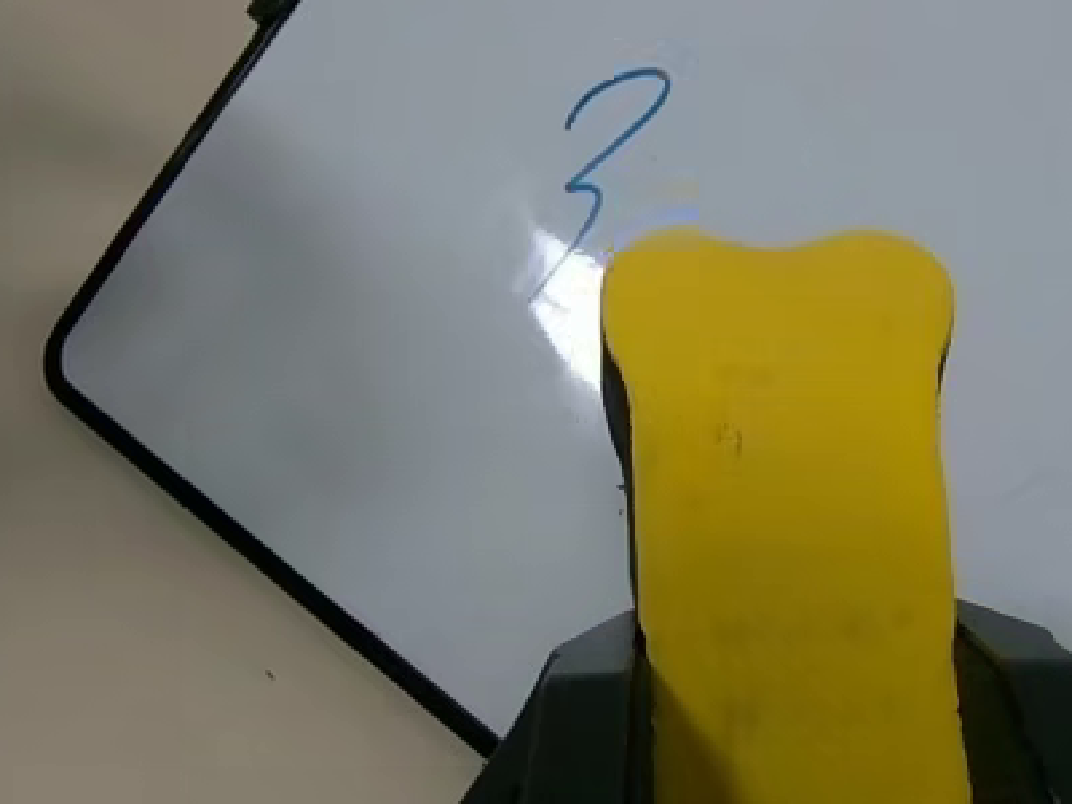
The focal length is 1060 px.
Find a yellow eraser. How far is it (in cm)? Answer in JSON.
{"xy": [781, 365], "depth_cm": 9.3}
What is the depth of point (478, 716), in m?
0.192
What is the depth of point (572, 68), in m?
0.216
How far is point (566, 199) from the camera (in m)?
0.210
